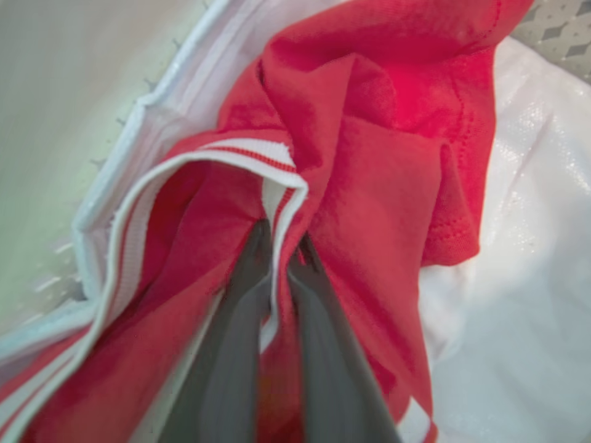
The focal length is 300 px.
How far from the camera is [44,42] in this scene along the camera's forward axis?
0.562 feet

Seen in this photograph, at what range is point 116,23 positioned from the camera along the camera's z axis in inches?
7.00

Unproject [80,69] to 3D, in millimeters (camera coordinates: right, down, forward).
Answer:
(-138, -98, 177)

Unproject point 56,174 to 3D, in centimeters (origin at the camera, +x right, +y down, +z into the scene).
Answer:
(-15.2, -3.0, 17.7)

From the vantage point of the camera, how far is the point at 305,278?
82 millimetres

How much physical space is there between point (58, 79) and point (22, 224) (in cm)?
9.6

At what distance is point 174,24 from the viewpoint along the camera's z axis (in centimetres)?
18.4

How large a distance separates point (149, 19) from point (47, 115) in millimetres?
90

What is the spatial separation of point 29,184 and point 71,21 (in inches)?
4.28

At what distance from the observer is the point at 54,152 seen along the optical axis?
176 mm

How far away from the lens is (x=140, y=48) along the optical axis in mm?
182

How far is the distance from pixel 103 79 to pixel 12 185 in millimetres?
90

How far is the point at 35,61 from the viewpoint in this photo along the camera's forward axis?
0.172 metres

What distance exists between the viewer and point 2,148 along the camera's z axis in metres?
0.170

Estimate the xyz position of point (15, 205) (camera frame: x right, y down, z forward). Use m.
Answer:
(-0.178, -0.010, 0.173)

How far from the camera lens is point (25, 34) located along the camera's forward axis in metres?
0.169

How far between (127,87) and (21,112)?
70mm
